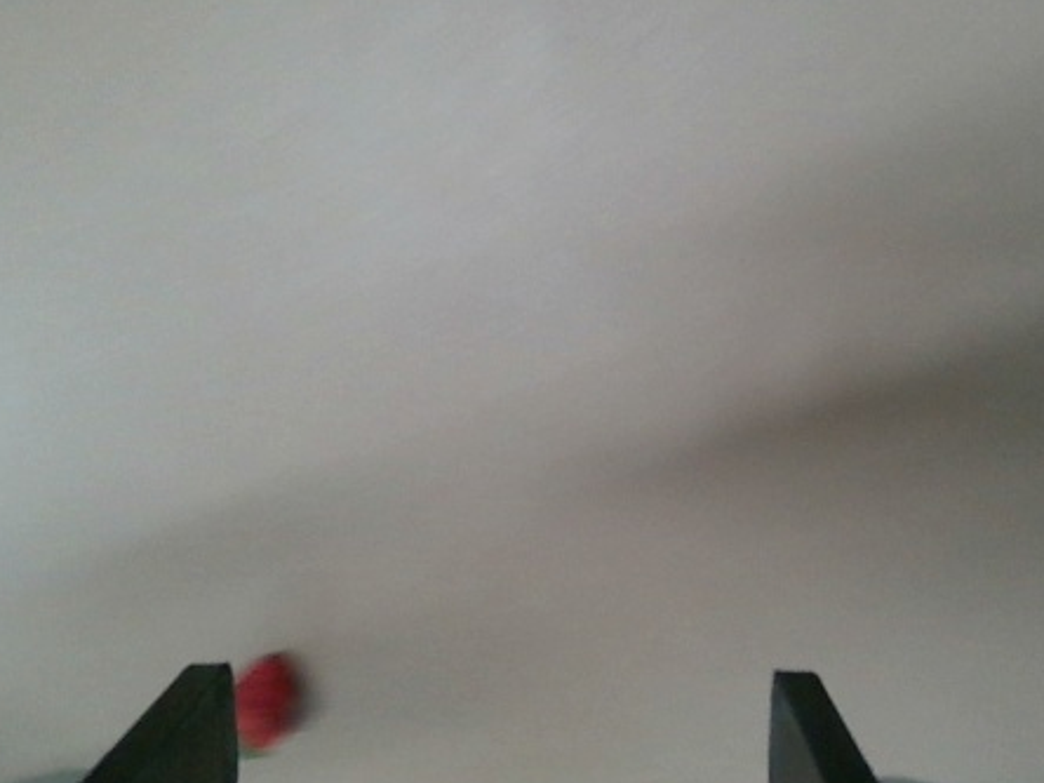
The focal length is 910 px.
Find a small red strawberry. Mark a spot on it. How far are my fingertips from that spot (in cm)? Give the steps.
Where the fingertips would meet: at (510, 687), depth ≈ 16.4 cm
Small red strawberry: at (269, 692), depth ≈ 37.1 cm
Forward = object depth − fingertip depth = 37.1 − 16.4 = 20.7 cm
Right of the fingertips ≈ -11.3 cm
Down from the fingertips ≈ 7.8 cm
Total distance = √(forward² + right² + down²) = √(20.7² + (-11.3)² + 7.8²) = 24.8 cm
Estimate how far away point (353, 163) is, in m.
0.314
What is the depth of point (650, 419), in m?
0.317
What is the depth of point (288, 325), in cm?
33.4
